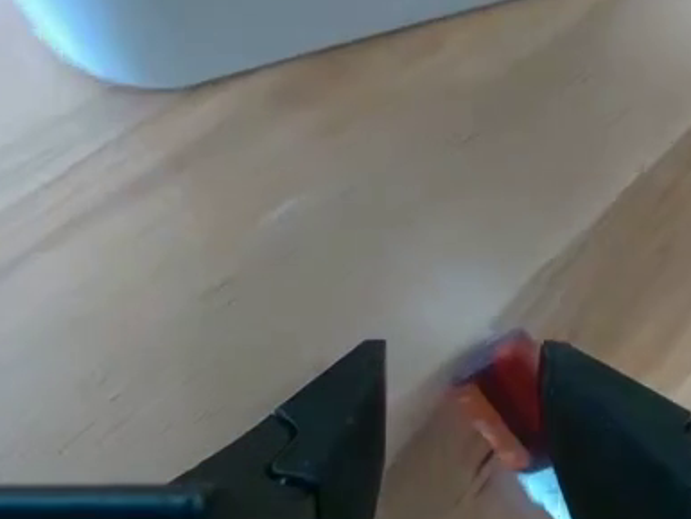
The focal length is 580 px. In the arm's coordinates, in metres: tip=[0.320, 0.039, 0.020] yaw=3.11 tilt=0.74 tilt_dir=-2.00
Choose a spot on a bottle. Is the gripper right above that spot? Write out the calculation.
Bottle: pixel (508, 399)
Where the gripper would land: (435, 386)
Error right in the picture ≈ 0.011 m
Error up in the picture ≈ -0.004 m
Picture right, in the arm's axes = (cos(yaw), sin(yaw)) = (cos(3.11), sin(3.11)) = (-1.000, 0.032)
Picture up, in the arm's axes = (-sin(yaw), cos(yaw)) = (-0.032, -1.000)
Move = error right * picture right + error up * picture up = 0.011 * (-1.000, 0.032) + (-0.004) * (-0.032, -1.000) = (-0.011, 0.004) m
Goal = tip + move = (0.320, 0.039) + (-0.011, 0.004) = (0.309, 0.043) m
Distance to move = sqrt((-0.011)^2 + 0.004^2) = 0.012 m
Lined up (within 0.02 m)? 0.012 < 0.02, so yes
